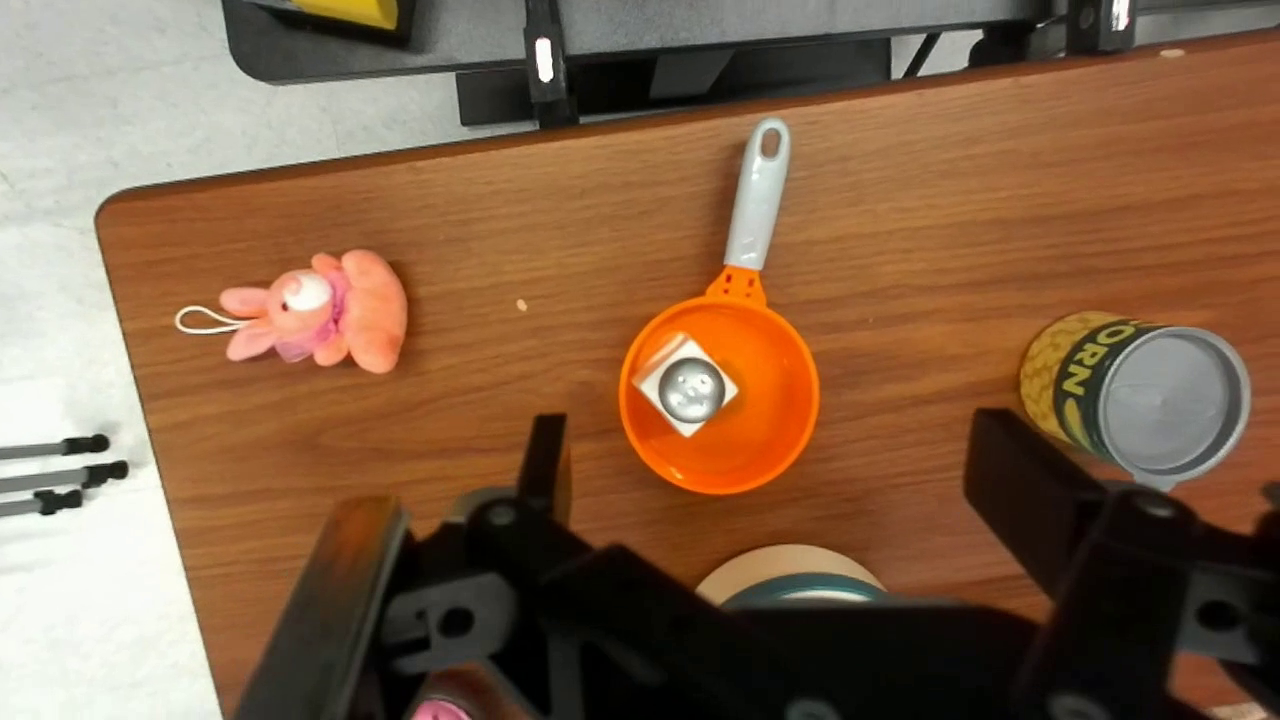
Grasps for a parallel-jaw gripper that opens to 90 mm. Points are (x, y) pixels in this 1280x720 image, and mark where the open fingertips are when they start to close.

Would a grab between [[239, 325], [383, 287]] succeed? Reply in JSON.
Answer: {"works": false, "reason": "finger_hits_object"}

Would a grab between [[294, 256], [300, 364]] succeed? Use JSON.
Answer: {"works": true}

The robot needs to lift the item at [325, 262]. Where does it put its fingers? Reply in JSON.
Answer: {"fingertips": [[308, 229], [313, 380]]}

